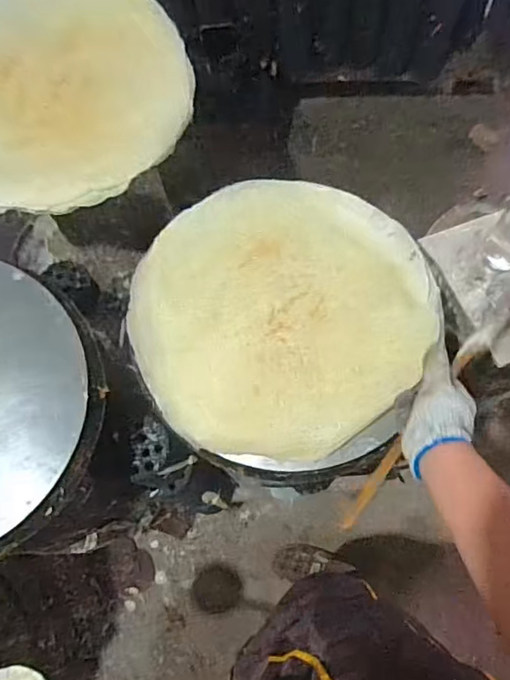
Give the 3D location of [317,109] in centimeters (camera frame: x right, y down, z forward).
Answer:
(21.6, -74.1, 185.5)

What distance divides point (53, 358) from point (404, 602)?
108.8 cm

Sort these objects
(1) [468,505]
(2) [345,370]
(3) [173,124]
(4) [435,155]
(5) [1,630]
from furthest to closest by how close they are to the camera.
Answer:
(4) [435,155], (5) [1,630], (3) [173,124], (2) [345,370], (1) [468,505]

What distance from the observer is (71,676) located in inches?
47.68

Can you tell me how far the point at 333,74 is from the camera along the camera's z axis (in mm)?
1782

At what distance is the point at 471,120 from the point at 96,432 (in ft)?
5.791

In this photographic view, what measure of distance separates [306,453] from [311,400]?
2.53 inches

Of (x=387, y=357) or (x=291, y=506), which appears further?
(x=291, y=506)

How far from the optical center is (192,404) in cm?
63.7

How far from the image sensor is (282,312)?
678 millimetres

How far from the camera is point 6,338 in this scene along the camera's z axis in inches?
26.22

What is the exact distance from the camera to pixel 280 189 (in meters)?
0.754

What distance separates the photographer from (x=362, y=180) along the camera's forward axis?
6.434 feet

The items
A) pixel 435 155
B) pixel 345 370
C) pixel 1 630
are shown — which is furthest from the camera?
pixel 435 155

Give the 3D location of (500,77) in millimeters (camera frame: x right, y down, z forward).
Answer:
(838, -871, 1859)

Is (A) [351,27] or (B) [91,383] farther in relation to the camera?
(A) [351,27]

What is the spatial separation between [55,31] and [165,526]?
930 millimetres

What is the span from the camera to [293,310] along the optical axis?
67.8 cm

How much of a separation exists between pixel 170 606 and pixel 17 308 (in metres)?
0.920

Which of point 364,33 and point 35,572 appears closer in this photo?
point 35,572

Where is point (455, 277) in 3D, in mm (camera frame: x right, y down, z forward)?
(407, -123, 1055)

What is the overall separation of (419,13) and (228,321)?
1441 mm

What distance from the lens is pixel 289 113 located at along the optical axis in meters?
1.846
